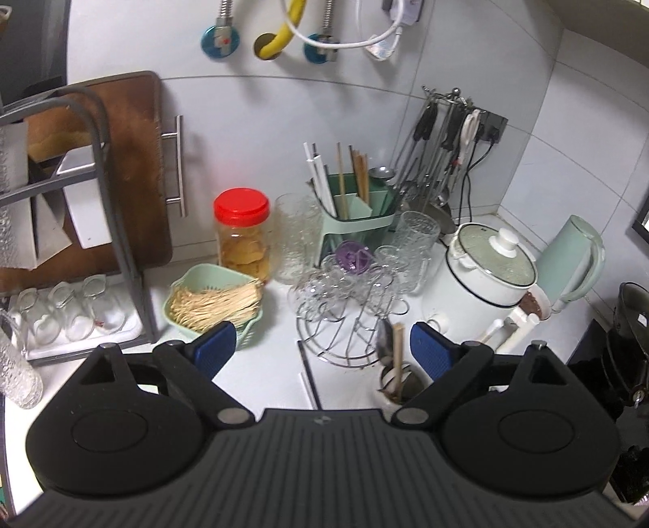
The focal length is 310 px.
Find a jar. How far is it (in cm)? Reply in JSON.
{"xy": [242, 209], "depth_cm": 44.9}
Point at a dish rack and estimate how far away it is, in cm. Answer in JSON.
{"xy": [129, 270], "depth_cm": 32.3}
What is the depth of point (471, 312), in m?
0.457
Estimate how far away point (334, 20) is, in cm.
37.4
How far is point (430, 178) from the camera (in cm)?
61.2
